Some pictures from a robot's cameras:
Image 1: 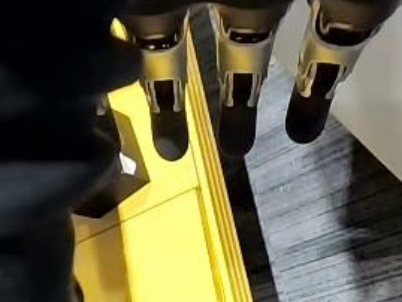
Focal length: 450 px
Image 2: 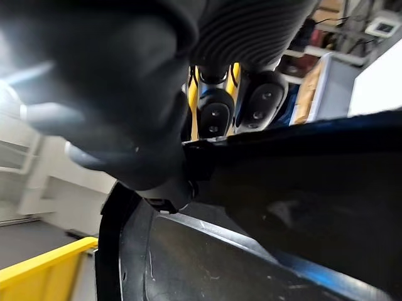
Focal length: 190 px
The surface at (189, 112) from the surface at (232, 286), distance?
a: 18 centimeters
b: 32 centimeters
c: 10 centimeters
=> c
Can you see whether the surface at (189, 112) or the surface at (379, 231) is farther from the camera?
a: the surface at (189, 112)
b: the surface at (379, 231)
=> a
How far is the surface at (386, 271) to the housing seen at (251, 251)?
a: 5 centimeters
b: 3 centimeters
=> a
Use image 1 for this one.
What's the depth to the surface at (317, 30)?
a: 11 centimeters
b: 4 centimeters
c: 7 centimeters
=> a
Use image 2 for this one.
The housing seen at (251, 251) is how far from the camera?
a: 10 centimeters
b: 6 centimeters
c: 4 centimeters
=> a
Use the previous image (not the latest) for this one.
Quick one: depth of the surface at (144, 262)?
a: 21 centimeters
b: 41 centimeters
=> b
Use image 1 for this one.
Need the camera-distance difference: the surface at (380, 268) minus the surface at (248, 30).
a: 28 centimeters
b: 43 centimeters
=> b
